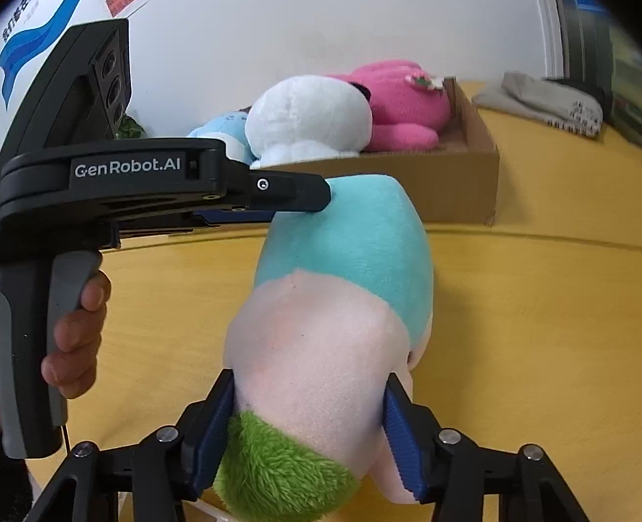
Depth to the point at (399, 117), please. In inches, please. 15 in.
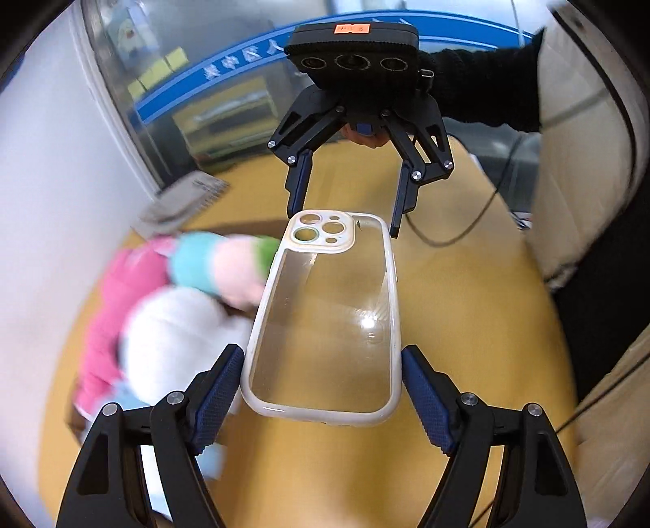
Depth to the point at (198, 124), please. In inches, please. 31 in.
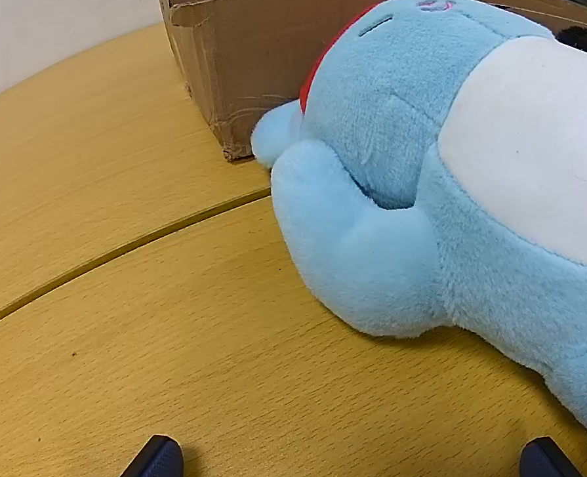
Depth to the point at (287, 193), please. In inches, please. 5 in.
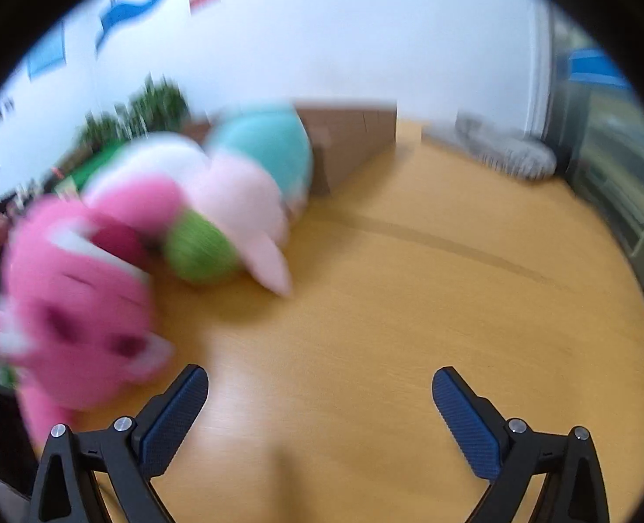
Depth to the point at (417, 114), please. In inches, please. 34 in.
